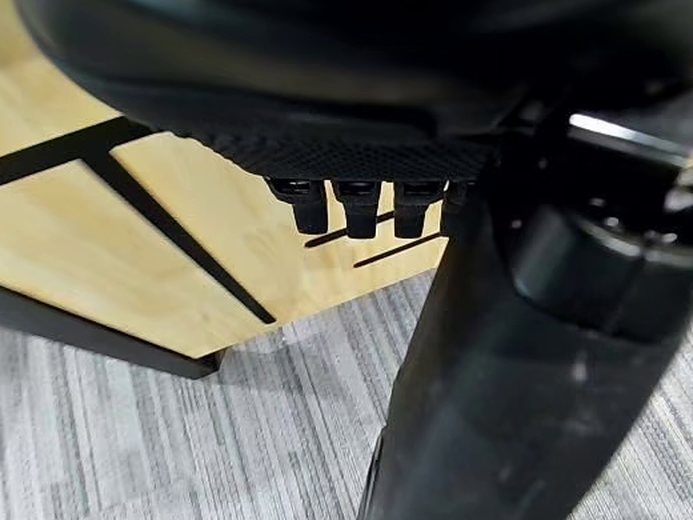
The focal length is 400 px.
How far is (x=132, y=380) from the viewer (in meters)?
0.743

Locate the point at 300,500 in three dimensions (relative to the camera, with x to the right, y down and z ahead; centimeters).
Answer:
(-7.0, 37.7, 61.9)

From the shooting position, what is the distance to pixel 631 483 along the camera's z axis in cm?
52.9

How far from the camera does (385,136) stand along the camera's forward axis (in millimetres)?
63

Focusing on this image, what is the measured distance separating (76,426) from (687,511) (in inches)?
38.51

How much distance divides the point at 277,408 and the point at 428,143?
2.231 feet

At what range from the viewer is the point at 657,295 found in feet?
0.138

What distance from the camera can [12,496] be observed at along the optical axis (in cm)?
70.8

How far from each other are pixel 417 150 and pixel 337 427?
2.136 feet

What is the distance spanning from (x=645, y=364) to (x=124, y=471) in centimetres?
83.2

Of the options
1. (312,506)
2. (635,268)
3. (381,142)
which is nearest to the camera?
(635,268)

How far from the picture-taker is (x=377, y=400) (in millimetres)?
651

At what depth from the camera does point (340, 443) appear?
639 mm

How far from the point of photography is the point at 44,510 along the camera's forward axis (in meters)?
0.690

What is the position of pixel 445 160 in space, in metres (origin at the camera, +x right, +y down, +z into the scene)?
(0.018, -0.018, 0.071)

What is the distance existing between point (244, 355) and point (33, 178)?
1.779 ft

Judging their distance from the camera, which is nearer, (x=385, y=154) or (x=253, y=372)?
(x=385, y=154)

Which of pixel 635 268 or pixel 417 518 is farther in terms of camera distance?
pixel 417 518

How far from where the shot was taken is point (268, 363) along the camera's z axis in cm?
70.4

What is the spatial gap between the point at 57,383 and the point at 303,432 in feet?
1.530

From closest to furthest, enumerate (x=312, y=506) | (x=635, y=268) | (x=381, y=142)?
1. (x=635, y=268)
2. (x=381, y=142)
3. (x=312, y=506)

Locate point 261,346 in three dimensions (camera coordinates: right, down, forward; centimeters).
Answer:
(-14.5, 15.2, 71.6)
